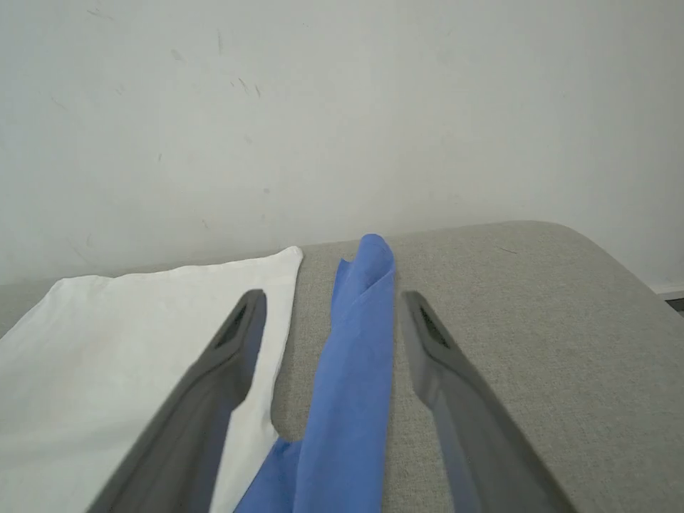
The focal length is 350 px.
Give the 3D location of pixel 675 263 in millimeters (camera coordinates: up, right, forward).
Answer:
(-14, 680, 705)

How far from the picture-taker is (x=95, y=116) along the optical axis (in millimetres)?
509

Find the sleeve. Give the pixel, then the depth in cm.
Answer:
(358, 342), 29.2 cm

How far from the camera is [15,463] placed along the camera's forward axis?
0.832 ft

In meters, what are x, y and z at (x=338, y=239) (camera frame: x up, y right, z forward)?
(0.030, -0.008, 0.647)

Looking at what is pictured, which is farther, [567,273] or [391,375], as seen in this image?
[567,273]

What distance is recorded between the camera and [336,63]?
0.484 m

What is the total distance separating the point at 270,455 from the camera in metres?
0.236

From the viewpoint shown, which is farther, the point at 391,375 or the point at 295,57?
the point at 295,57

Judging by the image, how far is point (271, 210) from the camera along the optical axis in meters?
0.611

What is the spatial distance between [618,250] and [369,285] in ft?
1.981

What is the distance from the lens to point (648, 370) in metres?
0.279

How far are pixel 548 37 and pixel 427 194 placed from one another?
0.270m

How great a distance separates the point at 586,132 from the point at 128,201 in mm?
759

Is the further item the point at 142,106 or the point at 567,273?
the point at 142,106

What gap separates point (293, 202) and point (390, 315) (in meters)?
0.334

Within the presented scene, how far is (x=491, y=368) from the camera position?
289 mm

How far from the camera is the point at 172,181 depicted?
22.57 inches
